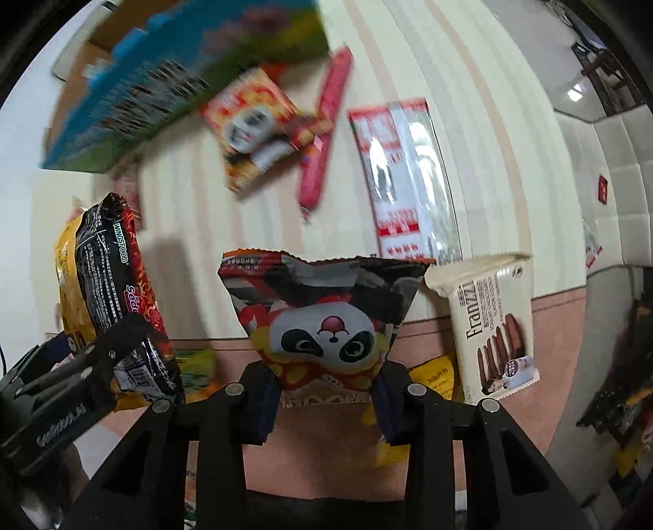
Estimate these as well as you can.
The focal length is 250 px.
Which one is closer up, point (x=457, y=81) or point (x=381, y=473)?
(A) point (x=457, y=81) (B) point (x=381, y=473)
A
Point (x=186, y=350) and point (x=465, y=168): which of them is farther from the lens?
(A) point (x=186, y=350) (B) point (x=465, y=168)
A
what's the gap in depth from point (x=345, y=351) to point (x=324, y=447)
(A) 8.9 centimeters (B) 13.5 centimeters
A
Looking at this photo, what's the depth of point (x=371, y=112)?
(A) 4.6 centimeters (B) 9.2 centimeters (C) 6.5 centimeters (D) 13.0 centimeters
D
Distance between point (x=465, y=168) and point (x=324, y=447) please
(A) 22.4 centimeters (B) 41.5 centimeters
A
